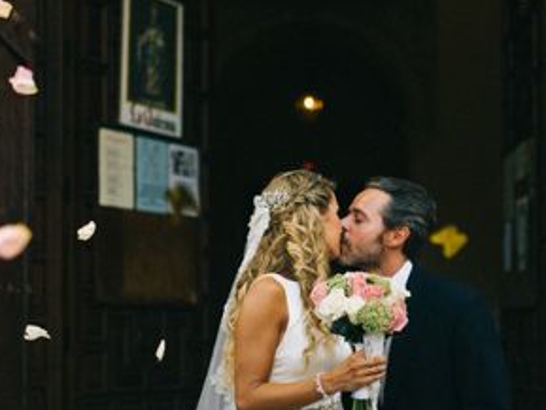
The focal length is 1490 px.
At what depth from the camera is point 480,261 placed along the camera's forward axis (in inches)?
586

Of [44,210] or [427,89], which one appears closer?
[44,210]

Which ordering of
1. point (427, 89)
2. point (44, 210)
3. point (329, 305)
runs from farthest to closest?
1. point (427, 89)
2. point (44, 210)
3. point (329, 305)

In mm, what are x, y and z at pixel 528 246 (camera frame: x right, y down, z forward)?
(1564, 254, 9050)

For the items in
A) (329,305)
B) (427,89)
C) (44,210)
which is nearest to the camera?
(329,305)

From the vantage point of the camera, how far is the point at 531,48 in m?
8.87

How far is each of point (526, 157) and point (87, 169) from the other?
8.72ft

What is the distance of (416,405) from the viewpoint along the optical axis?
4489mm

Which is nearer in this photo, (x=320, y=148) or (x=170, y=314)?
(x=170, y=314)

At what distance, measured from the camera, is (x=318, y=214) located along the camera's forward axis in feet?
14.4

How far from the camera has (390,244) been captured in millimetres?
4637

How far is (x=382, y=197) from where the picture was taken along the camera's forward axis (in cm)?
466

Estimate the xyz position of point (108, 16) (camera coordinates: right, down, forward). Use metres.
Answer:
(-0.95, -1.10, 8.76)

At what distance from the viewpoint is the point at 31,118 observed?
7137mm

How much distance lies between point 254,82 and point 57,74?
28.2 ft

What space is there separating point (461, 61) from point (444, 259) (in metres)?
2.18

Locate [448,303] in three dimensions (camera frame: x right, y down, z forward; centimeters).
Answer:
(54, 30, 453)

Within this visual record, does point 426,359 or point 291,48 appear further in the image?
point 291,48

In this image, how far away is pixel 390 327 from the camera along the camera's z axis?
13.2 feet

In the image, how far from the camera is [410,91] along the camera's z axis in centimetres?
1567

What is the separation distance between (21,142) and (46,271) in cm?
189

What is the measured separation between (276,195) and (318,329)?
0.43 metres

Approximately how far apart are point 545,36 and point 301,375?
15.8 ft
